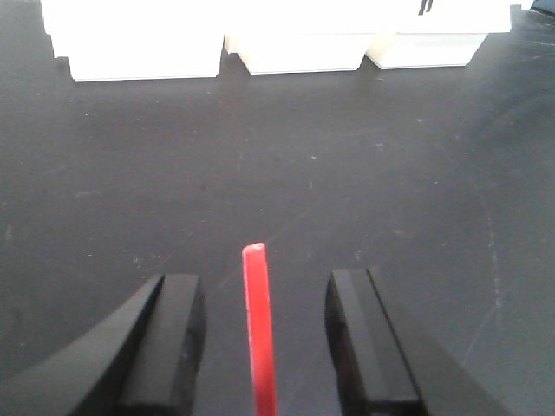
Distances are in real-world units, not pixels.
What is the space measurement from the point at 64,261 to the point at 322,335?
145mm

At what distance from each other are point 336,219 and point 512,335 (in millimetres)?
120

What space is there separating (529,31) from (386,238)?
1.837 ft

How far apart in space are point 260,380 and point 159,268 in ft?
0.465

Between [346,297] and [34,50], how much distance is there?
0.409 metres

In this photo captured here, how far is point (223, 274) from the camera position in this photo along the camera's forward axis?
245mm

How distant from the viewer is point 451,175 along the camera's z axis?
1.146 feet

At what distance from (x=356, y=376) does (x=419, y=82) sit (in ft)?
1.455

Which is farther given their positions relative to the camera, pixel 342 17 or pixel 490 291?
pixel 342 17

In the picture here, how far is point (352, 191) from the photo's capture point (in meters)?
0.317

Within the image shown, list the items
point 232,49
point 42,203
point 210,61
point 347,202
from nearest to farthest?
point 42,203 → point 347,202 → point 210,61 → point 232,49

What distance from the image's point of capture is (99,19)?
32.4 cm

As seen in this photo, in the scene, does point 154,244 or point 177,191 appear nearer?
point 154,244

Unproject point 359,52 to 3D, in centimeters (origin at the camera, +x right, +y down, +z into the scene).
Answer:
(9.6, -14.3, 45.0)

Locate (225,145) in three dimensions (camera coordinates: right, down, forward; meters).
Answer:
(-0.034, -0.035, 0.335)

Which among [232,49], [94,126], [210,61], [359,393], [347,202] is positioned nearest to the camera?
[359,393]

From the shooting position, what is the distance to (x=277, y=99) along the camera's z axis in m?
0.399

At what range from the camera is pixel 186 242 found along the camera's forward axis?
0.258 m

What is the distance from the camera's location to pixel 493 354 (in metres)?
0.232

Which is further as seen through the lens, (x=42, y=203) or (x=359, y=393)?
(x=42, y=203)

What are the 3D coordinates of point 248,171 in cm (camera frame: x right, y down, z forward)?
(-1.4, -1.3, 31.6)

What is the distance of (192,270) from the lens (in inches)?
9.58

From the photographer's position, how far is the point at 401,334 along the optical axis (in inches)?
3.33
